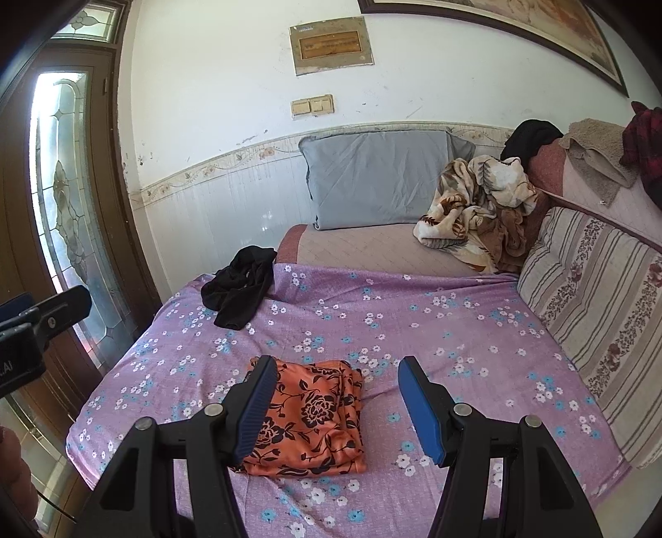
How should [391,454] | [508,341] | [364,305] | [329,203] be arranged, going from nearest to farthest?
[391,454] → [508,341] → [364,305] → [329,203]

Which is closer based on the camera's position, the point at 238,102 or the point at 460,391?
the point at 460,391

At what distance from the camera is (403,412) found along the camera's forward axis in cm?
42.7

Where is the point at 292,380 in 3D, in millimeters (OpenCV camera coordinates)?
(-88, 183, 497)

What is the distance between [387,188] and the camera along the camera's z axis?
2.784ft

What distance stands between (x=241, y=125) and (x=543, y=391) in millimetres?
1366

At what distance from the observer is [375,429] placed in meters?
0.404

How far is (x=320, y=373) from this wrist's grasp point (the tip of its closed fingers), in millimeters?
392

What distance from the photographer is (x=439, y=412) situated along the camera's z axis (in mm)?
78

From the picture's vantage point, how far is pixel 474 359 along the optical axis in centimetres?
51.1

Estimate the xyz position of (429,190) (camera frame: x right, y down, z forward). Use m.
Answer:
(0.342, -0.367, 0.834)

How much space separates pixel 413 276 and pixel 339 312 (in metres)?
0.259

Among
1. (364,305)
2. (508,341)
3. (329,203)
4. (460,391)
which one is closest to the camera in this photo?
(460,391)

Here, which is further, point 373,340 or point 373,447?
point 373,340

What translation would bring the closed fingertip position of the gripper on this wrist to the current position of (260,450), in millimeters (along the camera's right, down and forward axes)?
(-114, 202, 188)

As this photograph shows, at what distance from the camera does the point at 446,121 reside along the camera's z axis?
81.1cm

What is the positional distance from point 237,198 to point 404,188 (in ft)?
2.356

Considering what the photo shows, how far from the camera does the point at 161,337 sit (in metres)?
0.742

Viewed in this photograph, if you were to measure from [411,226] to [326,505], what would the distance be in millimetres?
843

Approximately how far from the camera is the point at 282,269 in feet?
2.809

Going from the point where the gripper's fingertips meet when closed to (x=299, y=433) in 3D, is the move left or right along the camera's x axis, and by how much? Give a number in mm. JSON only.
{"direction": "left", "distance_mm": 58}

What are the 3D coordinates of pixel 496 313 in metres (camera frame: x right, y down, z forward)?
(0.469, 0.065, 0.635)

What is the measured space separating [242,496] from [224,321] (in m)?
0.571

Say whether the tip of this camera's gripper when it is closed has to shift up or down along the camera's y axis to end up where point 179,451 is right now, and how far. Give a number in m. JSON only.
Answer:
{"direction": "down", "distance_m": 0.018}

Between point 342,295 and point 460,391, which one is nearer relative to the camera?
point 460,391

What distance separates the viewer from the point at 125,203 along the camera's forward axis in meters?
0.937

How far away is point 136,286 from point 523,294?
1729mm
